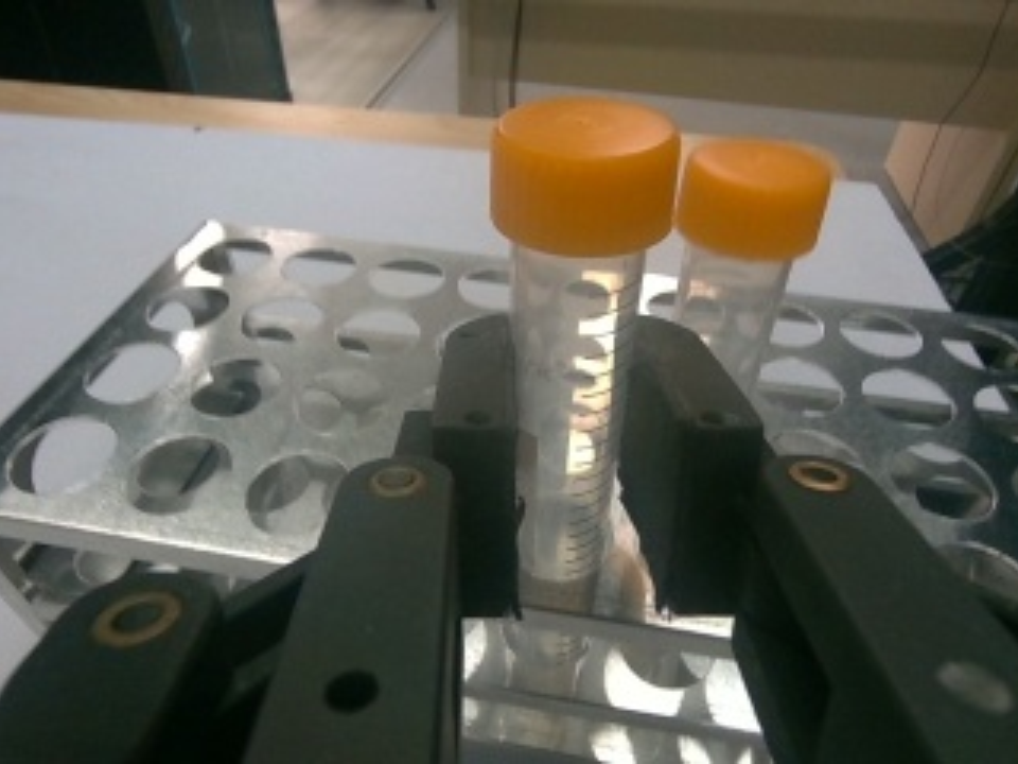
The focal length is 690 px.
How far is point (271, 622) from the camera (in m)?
0.070
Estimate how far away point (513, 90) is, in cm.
147.9
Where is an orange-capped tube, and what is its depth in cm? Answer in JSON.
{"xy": [755, 183], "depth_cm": 9.5}
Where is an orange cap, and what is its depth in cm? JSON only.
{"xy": [580, 151], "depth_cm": 6.5}
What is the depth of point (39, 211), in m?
0.338
